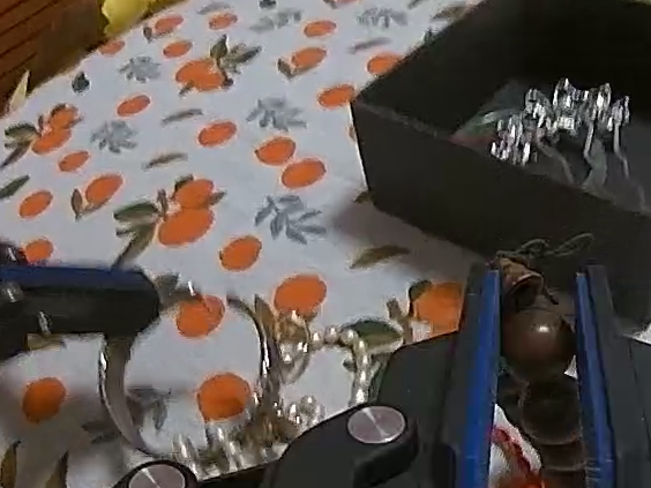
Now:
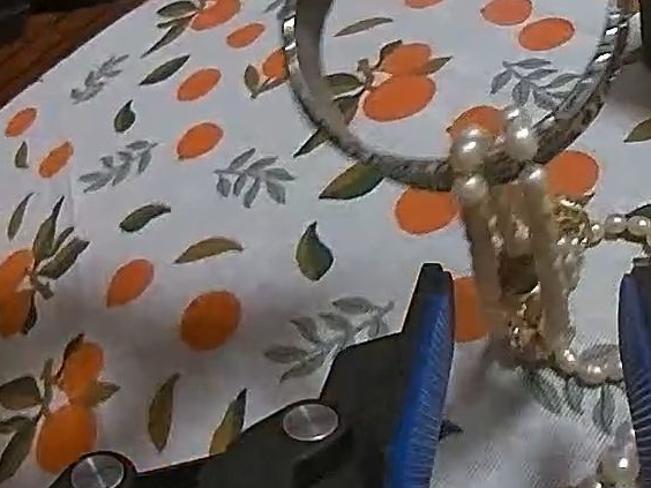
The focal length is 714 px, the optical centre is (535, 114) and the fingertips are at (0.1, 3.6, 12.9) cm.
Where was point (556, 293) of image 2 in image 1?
[277, 388]
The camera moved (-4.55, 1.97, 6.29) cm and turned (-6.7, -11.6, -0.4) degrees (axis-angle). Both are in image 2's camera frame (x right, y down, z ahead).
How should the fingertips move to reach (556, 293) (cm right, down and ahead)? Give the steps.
Match in image 1: (277, 388)
Lens distortion: too large to triangulate
Depth ≈ 13.7 cm
Right of the camera = (x − centre x) × depth ÷ focal length = (556 − 535) × 13.7 ÷ 714 = 0.4 cm
Down from the camera = (y − centre y) × depth ÷ focal length = (293 − 114) × 13.7 ÷ 714 = 3.4 cm
Offset = (right, down, depth) − fingertips = (0.4, 3.4, 13.7) − (0.1, 3.6, 12.9) = (0.3, -0.2, 0.8) cm
If I closed now, would that point be between the fingertips? maybe
